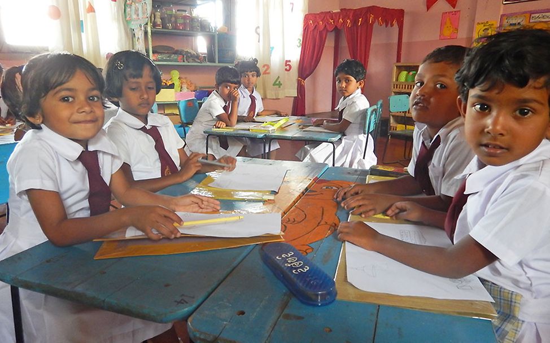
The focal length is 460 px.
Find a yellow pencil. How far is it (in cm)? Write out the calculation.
Position in the image: (211, 221)
Endpoints: (174, 225), (244, 217)
Apparent size = sqrt((244 - 174)^2 + (225 - 217)^2) = 70 px
True size: about 13.3 cm
Depth = focal length * true size / apparent size = 460 * 13.3 / 70 = 87.4 cm
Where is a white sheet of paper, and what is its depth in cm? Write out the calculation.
Position in the image: (227, 228)
Endpoints: (126, 230), (279, 223)
Apparent size = sqrt((279 - 126)^2 + (230 - 223)^2) = 153 px
True size: about 28.3 cm
Depth = focal length * true size / apparent size = 460 * 28.3 / 153 = 85.1 cm
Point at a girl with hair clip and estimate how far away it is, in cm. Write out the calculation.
Position in the image: (147, 127)
Endpoints: (114, 55), (174, 183)
Apparent size = sqrt((174 - 114)^2 + (183 - 55)^2) = 141 px
True size: about 40.6 cm
Depth = focal length * true size / apparent size = 460 * 40.6 / 141 = 132.5 cm
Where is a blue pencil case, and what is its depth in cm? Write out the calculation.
Position in the image: (298, 274)
Endpoints: (263, 245), (332, 301)
Apparent size = sqrt((332 - 263)^2 + (301 - 245)^2) = 89 px
True size: about 12.9 cm
Depth = focal length * true size / apparent size = 460 * 12.9 / 89 = 66.7 cm
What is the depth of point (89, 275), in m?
0.697
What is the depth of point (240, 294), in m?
0.644
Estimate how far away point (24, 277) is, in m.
0.698
